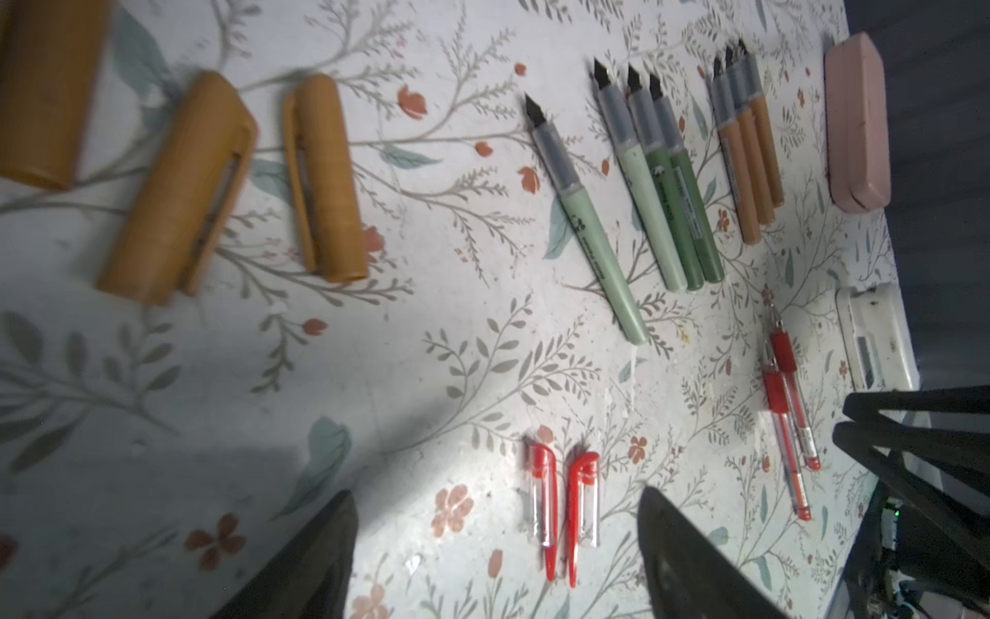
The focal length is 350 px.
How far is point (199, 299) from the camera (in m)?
0.092
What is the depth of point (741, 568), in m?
0.220
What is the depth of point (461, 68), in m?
0.139
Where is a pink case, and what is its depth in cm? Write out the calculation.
Pixel: (854, 65)
Endpoints: (852, 36), (862, 212)
Apparent size = √((862 - 852)² + (212 - 36)²) = 176 px
Physical size ≈ 16.9 cm
Distance = focal length × physical size / apparent size = 350 × 16.9 / 176 = 33.6 cm
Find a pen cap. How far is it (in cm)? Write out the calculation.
Pixel: (152, 265)
Endpoints: (140, 302), (235, 90)
Apparent size = √((235 - 140)² + (302 - 90)²) = 232 px
Physical size ≈ 5.5 cm
Distance = focal length × physical size / apparent size = 350 × 5.5 / 232 = 8.3 cm
